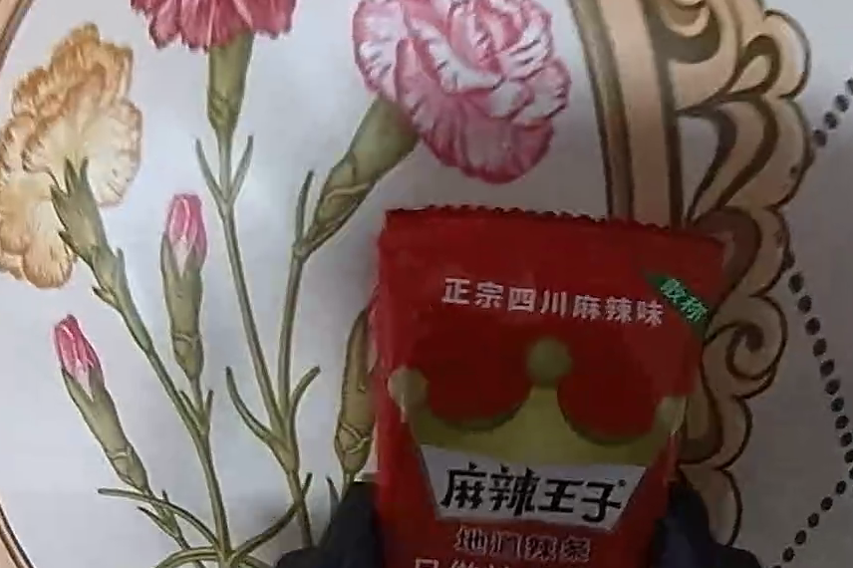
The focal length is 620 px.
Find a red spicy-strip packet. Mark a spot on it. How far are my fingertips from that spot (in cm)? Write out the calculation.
Where the fingertips would meet: at (504, 489), depth ≈ 13.1 cm
Red spicy-strip packet: at (525, 454), depth ≈ 10.4 cm
Forward = object depth − fingertip depth = 10.4 − 13.1 = -2.7 cm
Right of the fingertips ≈ 0.4 cm
Down from the fingertips ≈ -1.3 cm
Total distance = √(forward² + right² + down²) = √((-2.7)² + 0.4² + (-1.3)²) = 3.0 cm
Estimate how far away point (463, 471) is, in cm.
10.4
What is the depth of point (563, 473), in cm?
10.5
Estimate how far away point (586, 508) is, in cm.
10.6
